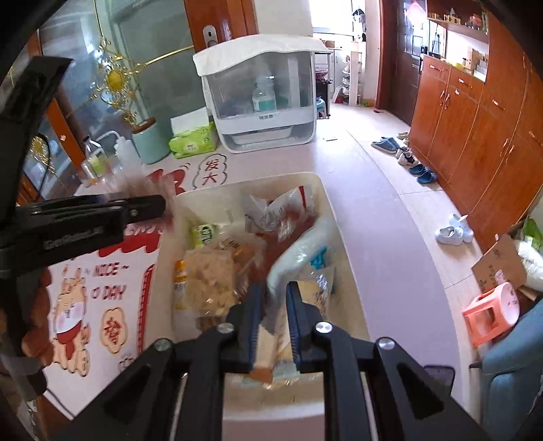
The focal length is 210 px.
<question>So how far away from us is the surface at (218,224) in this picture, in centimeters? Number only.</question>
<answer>37.4</answer>
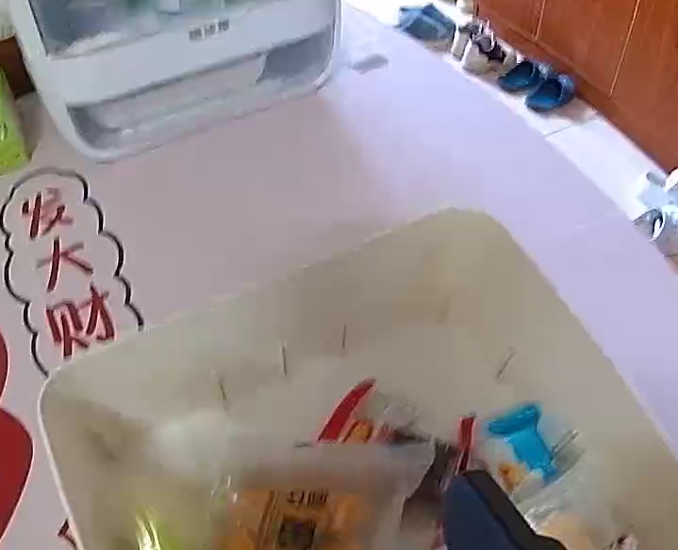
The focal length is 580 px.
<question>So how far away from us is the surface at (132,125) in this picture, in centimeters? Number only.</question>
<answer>43.4</answer>
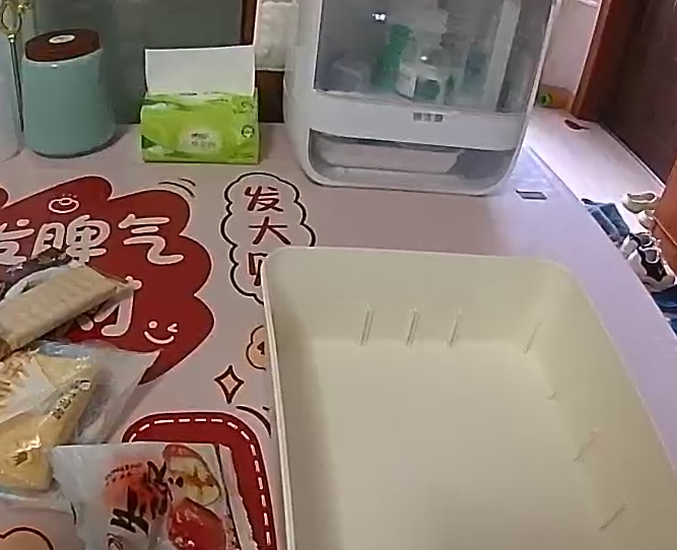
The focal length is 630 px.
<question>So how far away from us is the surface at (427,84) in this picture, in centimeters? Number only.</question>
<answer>61.3</answer>
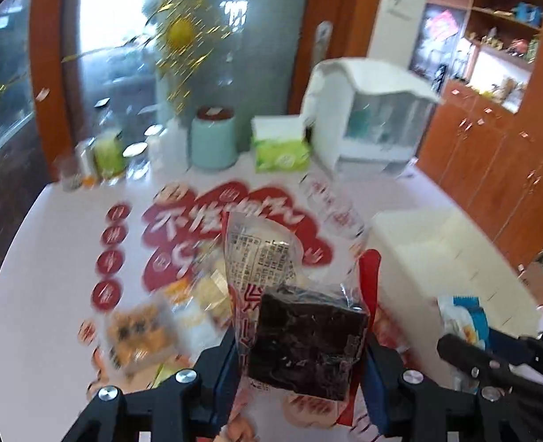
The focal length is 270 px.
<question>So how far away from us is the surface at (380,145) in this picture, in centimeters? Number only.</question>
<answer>59.4</answer>
